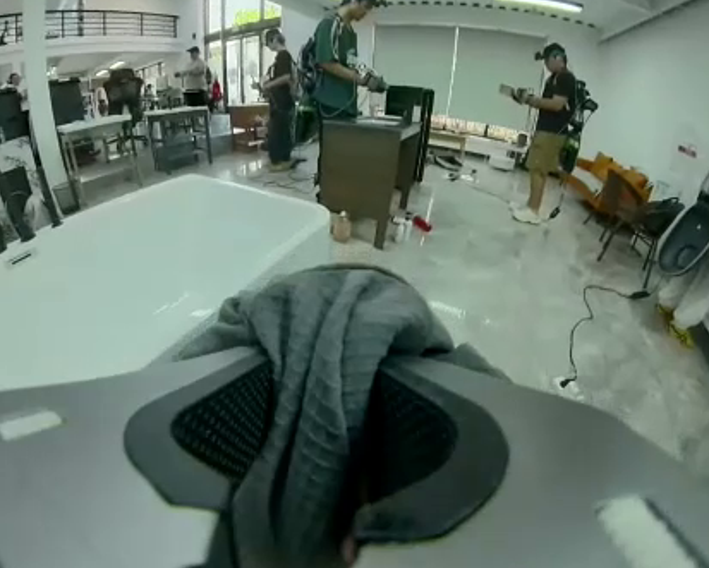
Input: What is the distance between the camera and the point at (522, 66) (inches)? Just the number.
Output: 125
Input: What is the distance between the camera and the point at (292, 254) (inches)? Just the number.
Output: 22
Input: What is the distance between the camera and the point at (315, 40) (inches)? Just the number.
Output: 45
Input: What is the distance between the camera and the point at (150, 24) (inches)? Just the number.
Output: 103
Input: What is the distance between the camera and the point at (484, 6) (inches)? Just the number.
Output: 99
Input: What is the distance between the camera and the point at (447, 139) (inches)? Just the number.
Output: 157
